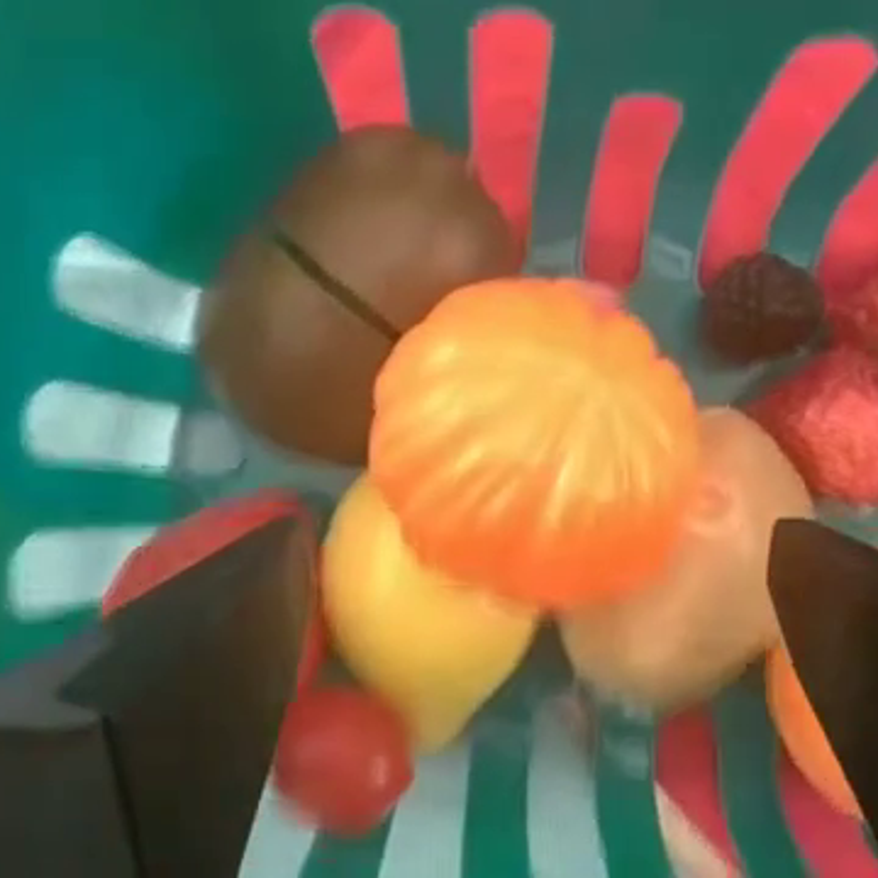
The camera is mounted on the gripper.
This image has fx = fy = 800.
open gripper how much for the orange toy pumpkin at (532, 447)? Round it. 5 centimeters
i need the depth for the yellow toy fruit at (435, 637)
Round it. 13 centimeters
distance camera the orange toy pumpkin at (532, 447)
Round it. 11 centimeters
